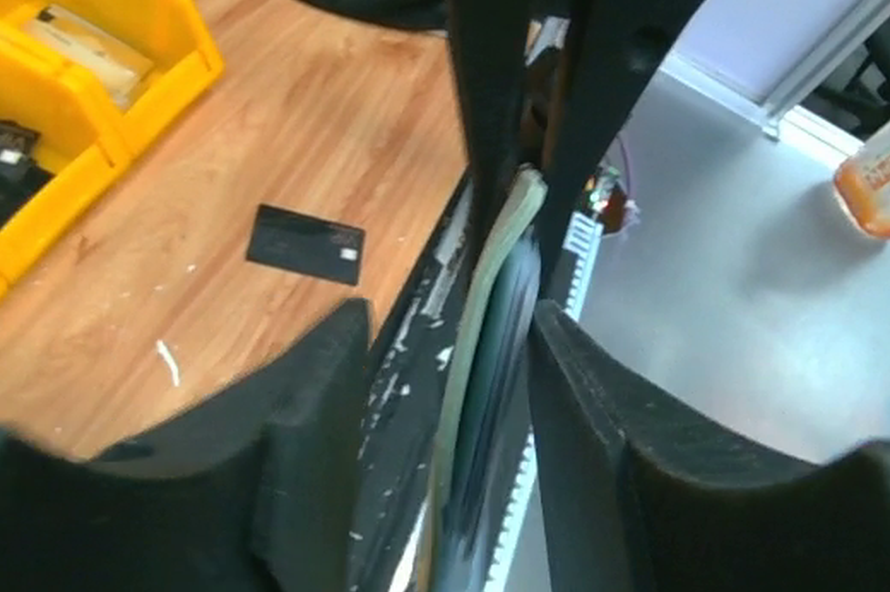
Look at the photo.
What's the camera depth reading for the black credit card seen at 307,245? No need to be exact.
Answer:
56 cm
how long the black credit card seen at 307,245 is? No need to be exact.
Answer:
8 cm
